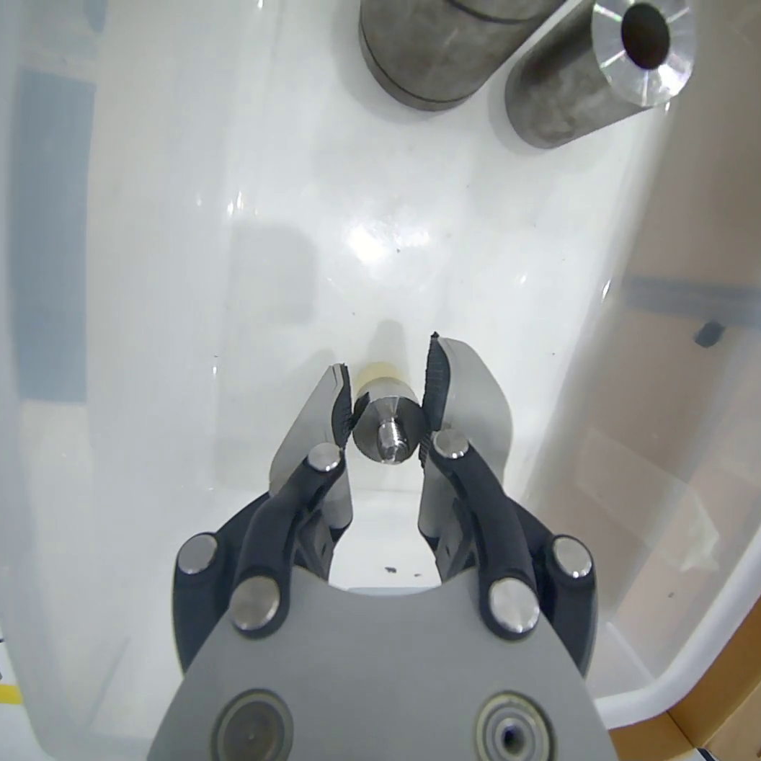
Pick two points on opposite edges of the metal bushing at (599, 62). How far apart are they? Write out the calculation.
True size ≈ 6.2 cm
Endpoints: (505, 100), (694, 25)
Size in pixels = √((694 − 505)² + (100 − 25)²) = 203 px
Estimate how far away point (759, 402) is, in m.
0.10
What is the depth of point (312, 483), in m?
0.08
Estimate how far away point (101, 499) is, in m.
0.15
